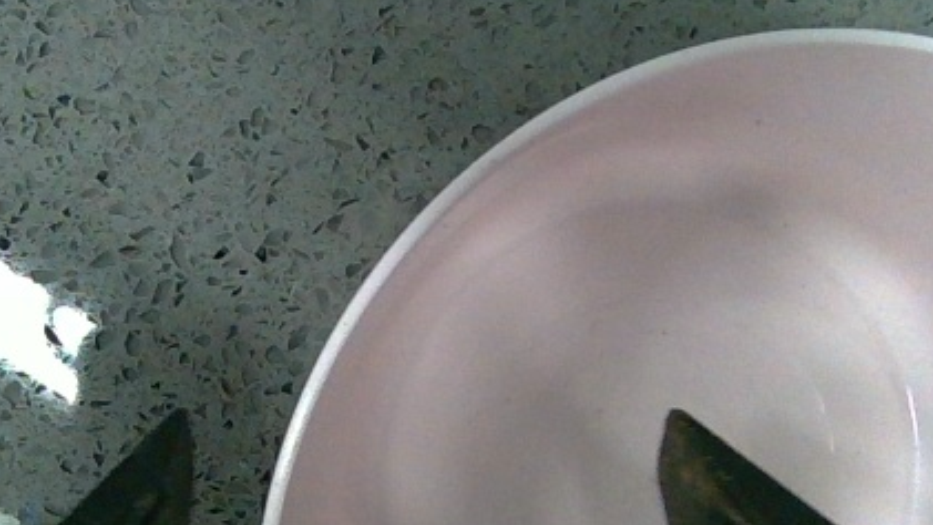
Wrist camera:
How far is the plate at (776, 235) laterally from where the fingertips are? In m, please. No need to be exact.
right 0.06 m
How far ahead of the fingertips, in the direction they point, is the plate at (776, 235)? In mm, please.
~40 mm
